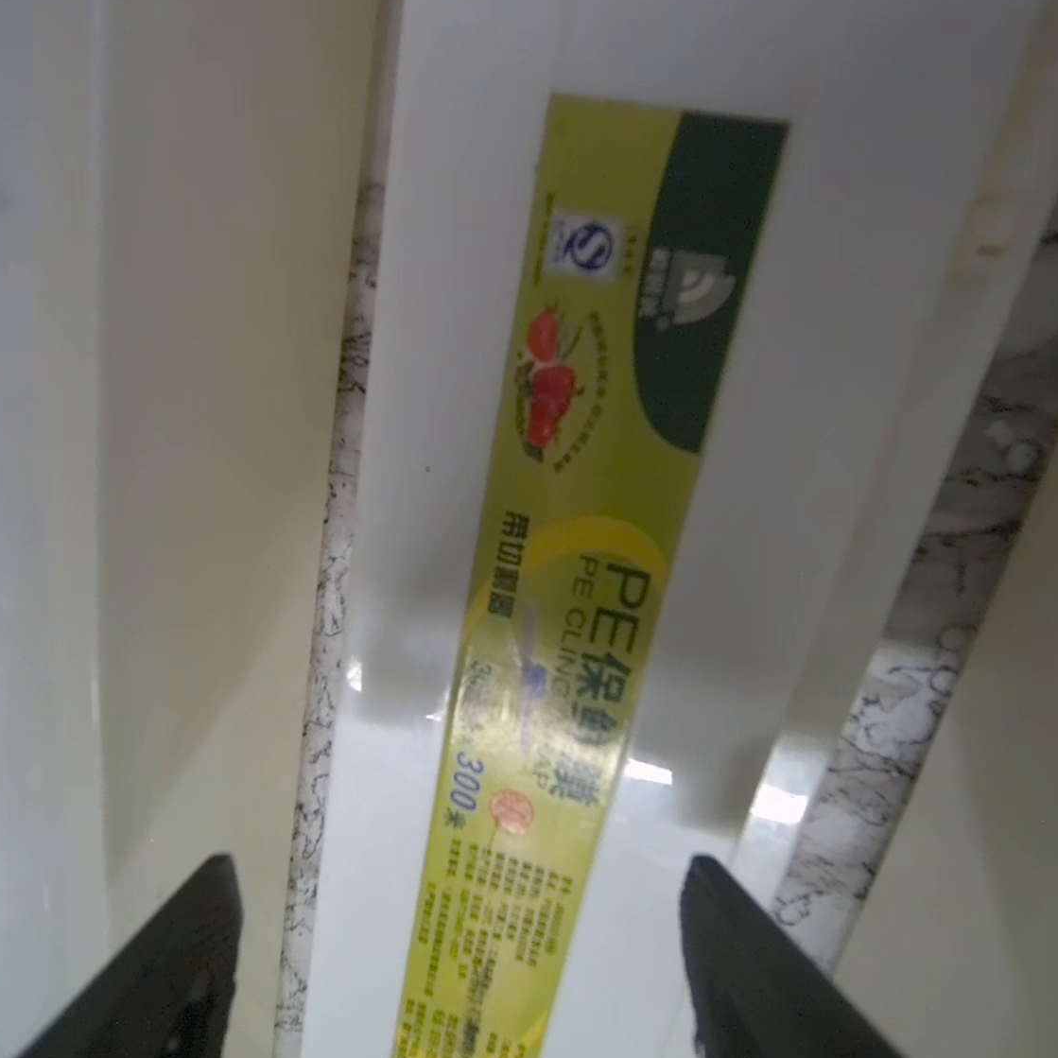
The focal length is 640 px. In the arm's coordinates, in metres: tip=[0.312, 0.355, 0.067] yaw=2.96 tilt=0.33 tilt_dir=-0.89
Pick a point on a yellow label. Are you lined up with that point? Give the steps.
Yellow label: pixel (653, 180)
Spot straight below the gripper: (499, 817)
Gap right in the picture ≈ 0.019 m
Gap up in the picture ≈ 0.095 m
Picture right, in the arm's axes = (cos(yaw), sin(yaw)) = (cos(2.96), sin(2.96)) = (-0.984, 0.181)
Picture up, in the arm's axes = (-sin(yaw), cos(yaw)) = (-0.181, -0.984)
Move = gap right · picture right + gap up · picture up = 0.019 · (-0.984, 0.181) + 0.095 · (-0.181, -0.984) = (-0.036, -0.090) m
Target = tip + move = (0.312, 0.355) + (-0.036, -0.090) = (0.276, 0.265) m
Distance to move = √((-0.036)² + (-0.090)²) = 0.097 m
Lined up (within 0.02 m)? 0.097 ≥ 0.02, so no
